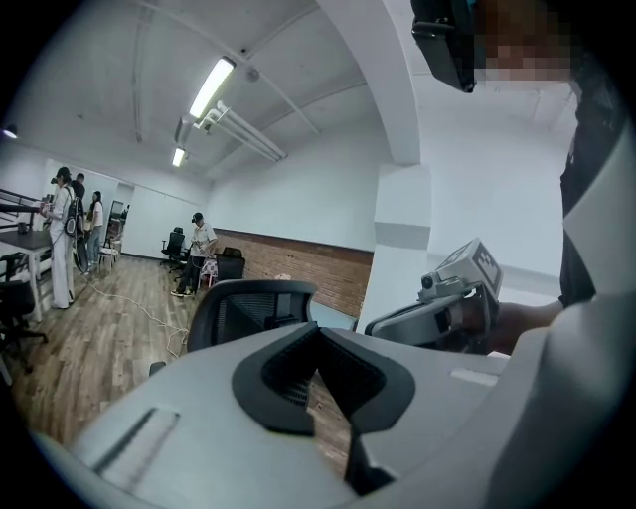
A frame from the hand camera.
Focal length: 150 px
Q: Please determine how far apart the white column @ (397, 249) and point (332, 212) are. Tell me briefly.
A: From the white column @ (397, 249) to point (332, 212) it is 2.7 ft.
Q: Compare the depth of the brick wall @ (319, 274) and point (397, 206). Which is farther? Tell me briefly.
A: Of the two, the brick wall @ (319, 274) and point (397, 206), the farther is the brick wall @ (319, 274).
Q: Tell me if point (289, 210) is farther away than the white column @ (397, 249).
A: yep
